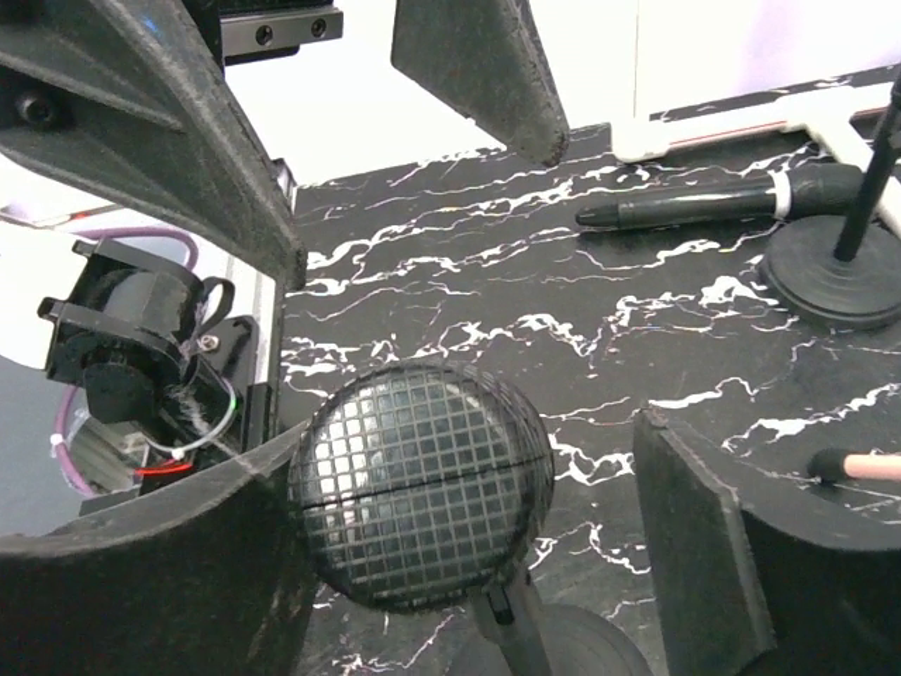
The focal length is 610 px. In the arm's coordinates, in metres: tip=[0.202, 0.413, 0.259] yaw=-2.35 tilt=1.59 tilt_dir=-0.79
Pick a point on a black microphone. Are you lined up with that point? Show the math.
Black microphone: at (811, 190)
Where the gripper would land, going straight down: (553, 667)
Gap right in the picture ~ 0.230 m
Gap up in the picture ~ 0.330 m
Picture right, in the arm's axes = (cos(yaw), sin(yaw)) = (cos(-2.35), sin(-2.35)) = (-0.703, -0.711)
Picture up, in the arm's axes = (-sin(yaw), cos(yaw)) = (0.711, -0.703)
Move = gap right * picture right + gap up * picture up = 0.230 * (-0.703, -0.711) + 0.330 * (0.711, -0.703) = (0.073, -0.396) m
Goal = tip + move = (0.202, 0.413) + (0.073, -0.396) = (0.275, 0.017) m
Distance to move = sqrt(0.073**2 + (-0.396)**2) = 0.403 m
Lined up (within 0.02 m)? 0.403 >= 0.02, so no
